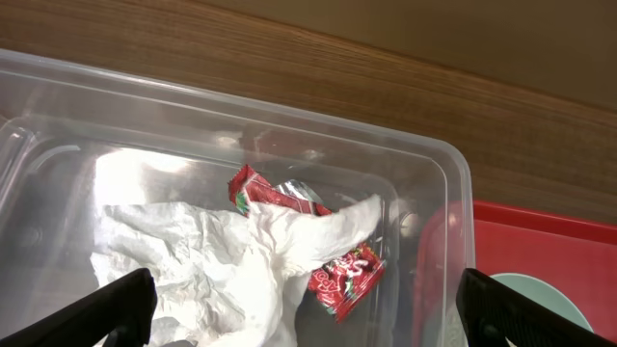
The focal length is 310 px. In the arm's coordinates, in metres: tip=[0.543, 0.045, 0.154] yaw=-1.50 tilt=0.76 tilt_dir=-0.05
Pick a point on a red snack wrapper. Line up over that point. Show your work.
Red snack wrapper: at (341, 282)
Spot straight below the gripper: (286, 276)
Offset right in the image ≈ 0.042 m
Offset up in the image ≈ -0.004 m
Image right, in the arm's axes = (cos(yaw), sin(yaw)) = (cos(-1.50), sin(-1.50)) = (0.071, -0.997)
Image up, in the arm's axes = (-sin(yaw), cos(yaw)) = (0.997, 0.071)
Move = offset right × image right + offset up × image up = 0.042 × (0.071, -0.997) + (-0.004) × (0.997, 0.071) = (-0.001, -0.042) m
Target = tip + move = (0.543, 0.045) + (-0.001, -0.042) = (0.542, 0.003) m
Distance to move = √((-0.001)² + (-0.042)²) = 0.042 m
Lined up before the move (within 0.02 m)? 0.042 ≥ 0.02, so no
